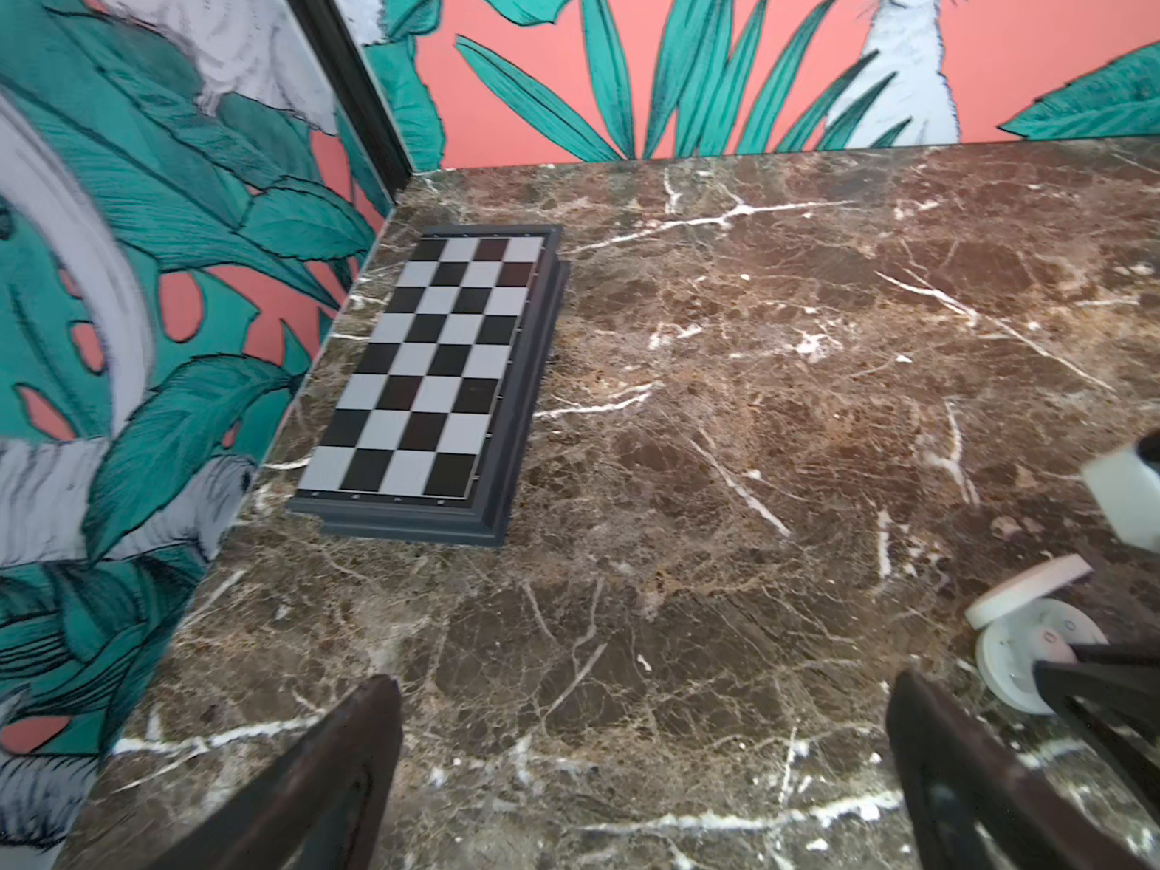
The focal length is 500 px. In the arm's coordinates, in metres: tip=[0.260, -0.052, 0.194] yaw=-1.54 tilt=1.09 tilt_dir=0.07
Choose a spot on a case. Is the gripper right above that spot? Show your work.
Case: at (1019, 662)
Where the gripper would land: (661, 763)
Offset right in the image: about 0.173 m
Offset up in the image: about 0.034 m
Image right, in the arm's axes = (cos(yaw), sin(yaw)) = (cos(-1.54), sin(-1.54)) = (0.031, -1.000)
Image up, in the arm's axes = (-sin(yaw), cos(yaw)) = (1.000, 0.031)
Move = offset right * image right + offset up * image up = 0.173 * (0.031, -1.000) + 0.034 * (1.000, 0.031) = (0.039, -0.172) m
Target = tip + move = (0.260, -0.052) + (0.039, -0.172) = (0.299, -0.224) m
Distance to move = sqrt(0.039^2 + (-0.172)^2) = 0.176 m
Lined up (within 0.02 m)? 0.176 >= 0.02, so no
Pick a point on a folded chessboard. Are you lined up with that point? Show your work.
Folded chessboard: at (436, 372)
Where the gripper would land: (661, 763)
Offset right in the image: about -0.147 m
Offset up in the image: about 0.212 m
Image right, in the arm's axes = (cos(yaw), sin(yaw)) = (cos(-1.54), sin(-1.54)) = (0.031, -1.000)
Image up, in the arm's axes = (-sin(yaw), cos(yaw)) = (1.000, 0.031)
Move = offset right * image right + offset up * image up = -0.147 * (0.031, -1.000) + 0.212 * (1.000, 0.031) = (0.207, 0.154) m
Target = tip + move = (0.260, -0.052) + (0.207, 0.154) = (0.467, 0.102) m
Distance to move = sqrt(0.207^2 + 0.154^2) = 0.258 m
Lined up (within 0.02 m)? 0.258 >= 0.02, so no
